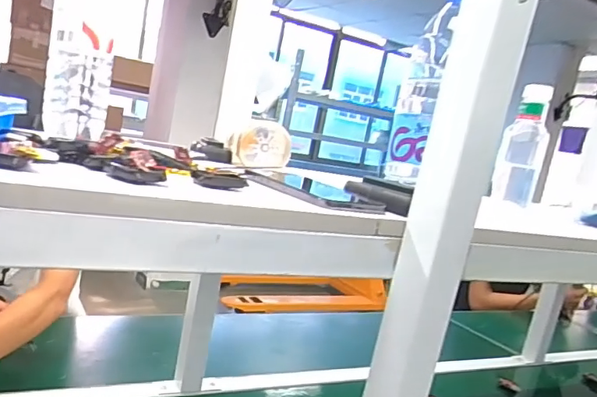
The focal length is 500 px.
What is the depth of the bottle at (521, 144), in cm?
84.8
